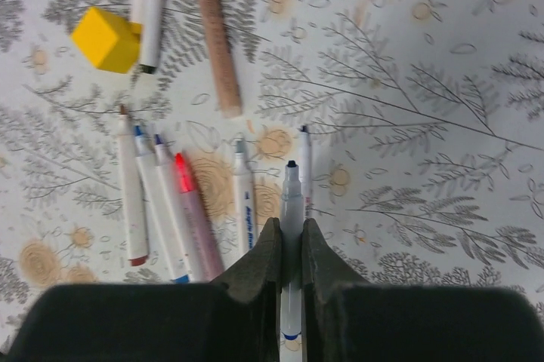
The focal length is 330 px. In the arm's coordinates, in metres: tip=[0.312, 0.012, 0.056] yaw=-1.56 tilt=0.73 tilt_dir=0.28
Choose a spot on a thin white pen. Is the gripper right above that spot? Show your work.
Thin white pen: at (292, 218)
Spot straight below the gripper: (313, 199)
Offset right in the picture ~ 0.006 m, ignoring height (the point only appears left of the landing spot because of the viewpoint)
Offset up in the picture ~ 0.009 m, ignoring height (the point only appears below the landing spot because of the viewpoint)
Picture right, in the arm's axes = (cos(yaw), sin(yaw)) = (cos(-1.56), sin(-1.56)) = (0.011, -1.000)
Picture up, in the arm's axes = (-sin(yaw), cos(yaw)) = (1.000, 0.011)
Move = offset right * picture right + offset up * picture up = 0.006 * (0.011, -1.000) + 0.009 * (1.000, 0.011) = (0.009, -0.006) m
Target = tip + move = (0.312, 0.012) + (0.009, -0.006) = (0.321, 0.006) m
Distance to move = sqrt(0.009**2 + (-0.006)**2) = 0.011 m
Lined up (within 0.02 m)? 0.011 < 0.02, so yes
